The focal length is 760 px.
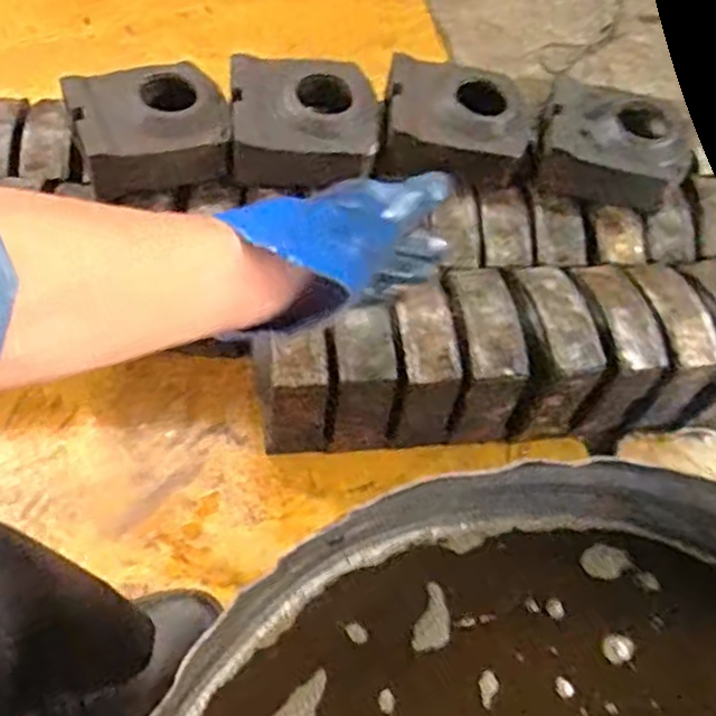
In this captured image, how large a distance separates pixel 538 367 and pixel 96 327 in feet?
1.967

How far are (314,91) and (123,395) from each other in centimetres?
47.6

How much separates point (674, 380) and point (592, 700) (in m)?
0.511

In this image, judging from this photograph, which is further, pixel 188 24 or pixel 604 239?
pixel 188 24

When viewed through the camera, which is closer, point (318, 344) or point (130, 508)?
point (318, 344)

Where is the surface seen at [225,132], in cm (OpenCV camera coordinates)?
(-16.6, -28.2, 94.9)

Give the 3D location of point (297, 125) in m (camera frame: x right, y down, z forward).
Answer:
(-0.077, -0.293, 0.959)

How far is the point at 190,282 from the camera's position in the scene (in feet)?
1.393

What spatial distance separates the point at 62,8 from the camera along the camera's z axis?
1580mm

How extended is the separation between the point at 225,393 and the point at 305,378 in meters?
0.221

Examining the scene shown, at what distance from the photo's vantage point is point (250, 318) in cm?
45.7

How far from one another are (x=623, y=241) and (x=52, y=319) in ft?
2.682

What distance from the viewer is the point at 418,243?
620 mm

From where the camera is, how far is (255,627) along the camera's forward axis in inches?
20.72

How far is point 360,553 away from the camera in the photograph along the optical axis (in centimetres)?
55.8

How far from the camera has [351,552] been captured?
0.557m

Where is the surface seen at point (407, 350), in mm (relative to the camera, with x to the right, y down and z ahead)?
(57, -8, 864)

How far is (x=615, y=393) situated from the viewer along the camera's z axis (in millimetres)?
929

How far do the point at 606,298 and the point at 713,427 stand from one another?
0.309 meters

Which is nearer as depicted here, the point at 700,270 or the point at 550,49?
the point at 700,270

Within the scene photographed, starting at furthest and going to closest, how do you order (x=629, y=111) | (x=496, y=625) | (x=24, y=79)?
(x=24, y=79) → (x=629, y=111) → (x=496, y=625)

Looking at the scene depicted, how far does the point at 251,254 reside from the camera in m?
0.439

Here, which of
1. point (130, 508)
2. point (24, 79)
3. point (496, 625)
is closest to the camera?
point (496, 625)
